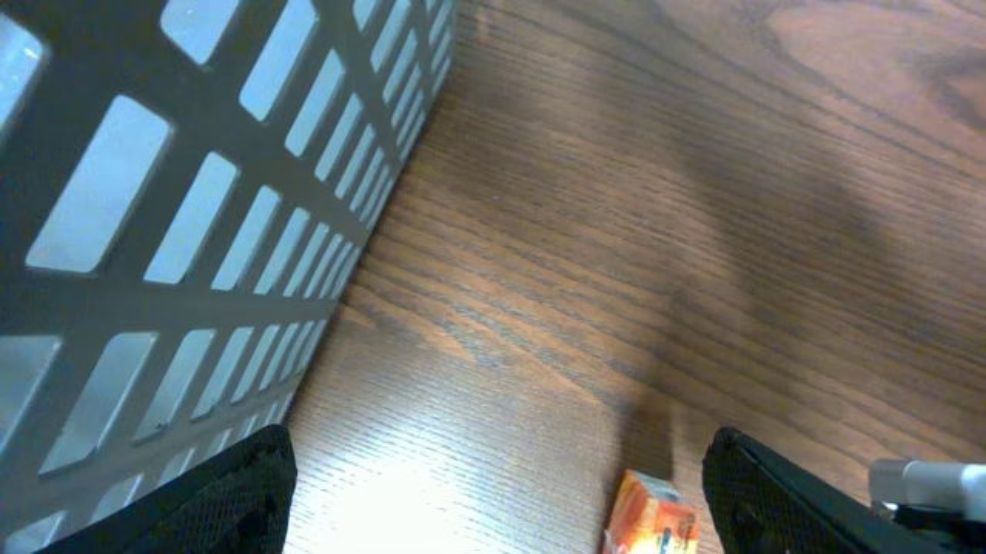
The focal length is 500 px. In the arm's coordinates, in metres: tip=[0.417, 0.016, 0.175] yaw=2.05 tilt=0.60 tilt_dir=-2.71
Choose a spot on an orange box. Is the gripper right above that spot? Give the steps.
Orange box: pixel (652, 528)
Spot straight below the gripper: (483, 386)
Gap right in the picture ~ 0.074 m
Gap up in the picture ~ -0.058 m
Picture right, in the arm's axes = (cos(yaw), sin(yaw)) = (cos(2.05), sin(2.05)) = (-0.461, 0.887)
Picture up, in the arm's axes = (-sin(yaw), cos(yaw)) = (-0.887, -0.461)
Move = gap right * picture right + gap up * picture up = 0.074 * (-0.461, 0.887) + (-0.058) * (-0.887, -0.461) = (0.017, 0.092) m
Target = tip + move = (0.417, 0.016) + (0.017, 0.092) = (0.434, 0.108) m
Distance to move = sqrt(0.017**2 + 0.092**2) = 0.094 m
Lined up (within 0.02 m)? 0.094 >= 0.02, so no
